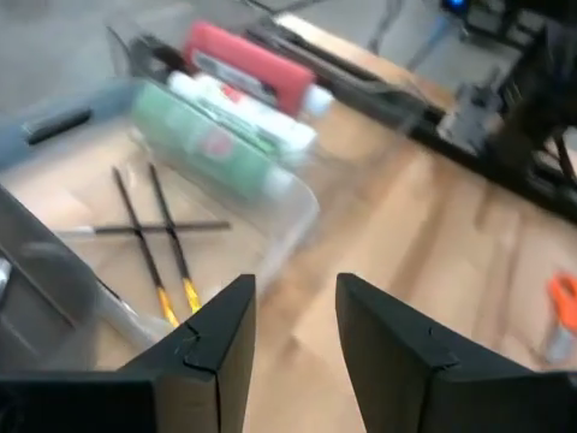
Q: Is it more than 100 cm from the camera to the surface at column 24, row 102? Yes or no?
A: Yes
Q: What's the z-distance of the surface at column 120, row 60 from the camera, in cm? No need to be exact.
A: The surface at column 120, row 60 sits about 35 cm away.
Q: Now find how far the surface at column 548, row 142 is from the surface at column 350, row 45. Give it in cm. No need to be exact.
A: 34 cm or so.
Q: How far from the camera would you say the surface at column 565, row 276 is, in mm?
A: Roughly 405 mm.
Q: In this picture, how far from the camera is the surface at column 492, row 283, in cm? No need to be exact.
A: Estimated at 37 cm.
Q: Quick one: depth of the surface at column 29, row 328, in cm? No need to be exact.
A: Maybe 24 cm.
